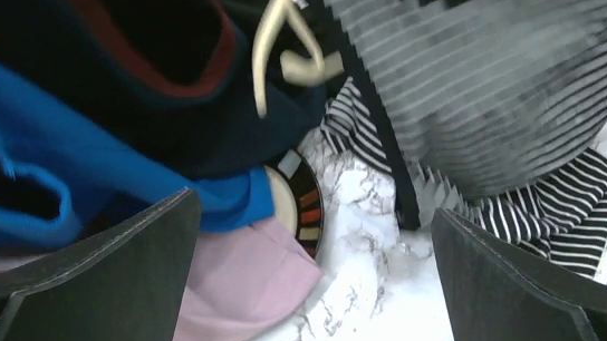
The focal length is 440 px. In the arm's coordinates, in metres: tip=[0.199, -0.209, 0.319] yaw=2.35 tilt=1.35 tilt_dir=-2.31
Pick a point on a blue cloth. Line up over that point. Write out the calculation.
Blue cloth: at (65, 168)
Going straight down, the gripper lands at: (398, 323)
Gap right in the picture: about -0.200 m
Gap up in the picture: about 0.082 m
Picture right, in the arm's axes = (cos(yaw), sin(yaw)) = (cos(2.35), sin(2.35)) = (-0.703, 0.711)
Picture up, in the arm's axes = (-sin(yaw), cos(yaw)) = (-0.711, -0.703)
Move = gap right * picture right + gap up * picture up = -0.200 * (-0.703, 0.711) + 0.082 * (-0.711, -0.703) = (0.082, -0.200) m
Target = tip + move = (0.199, -0.209) + (0.082, -0.200) = (0.281, -0.409) m
Distance to move = sqrt(0.082^2 + (-0.200)^2) = 0.216 m
Lined up before the move (within 0.02 m)? 0.216 >= 0.02, so no
